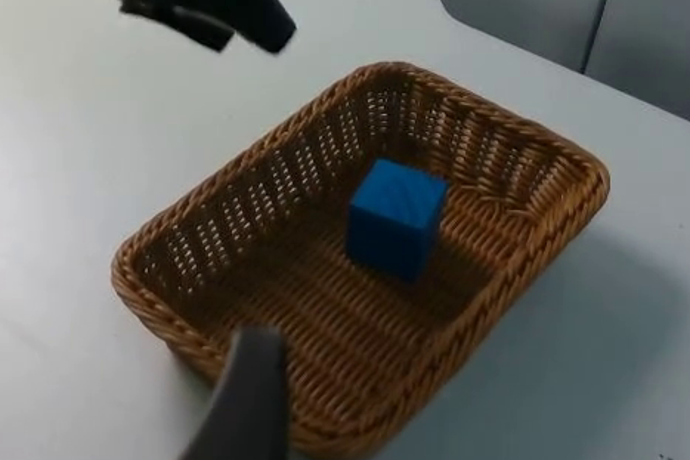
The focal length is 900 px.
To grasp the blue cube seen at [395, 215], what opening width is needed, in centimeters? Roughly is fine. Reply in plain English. The real-world width of the blue cube seen at [395, 215] is close to 6 centimeters.
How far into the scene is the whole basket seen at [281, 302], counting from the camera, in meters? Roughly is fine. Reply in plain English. Relative to the camera, the whole basket seen at [281, 302] sits at a depth of 0.59 meters.
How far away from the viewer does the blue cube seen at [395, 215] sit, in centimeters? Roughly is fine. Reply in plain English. Looking through the camera, the blue cube seen at [395, 215] is about 57 centimeters away.
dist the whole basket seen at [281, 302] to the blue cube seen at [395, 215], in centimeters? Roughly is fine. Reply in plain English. The whole basket seen at [281, 302] and the blue cube seen at [395, 215] are 9 centimeters apart.
